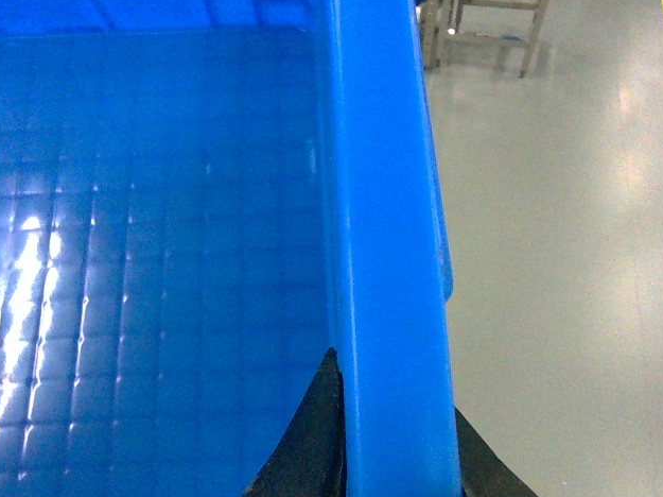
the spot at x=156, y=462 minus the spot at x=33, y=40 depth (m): -0.067
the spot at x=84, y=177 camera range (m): 0.248
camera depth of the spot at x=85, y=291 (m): 0.231
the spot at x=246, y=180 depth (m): 0.245
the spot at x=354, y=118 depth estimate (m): 0.078
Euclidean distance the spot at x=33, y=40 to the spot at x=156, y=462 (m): 0.264
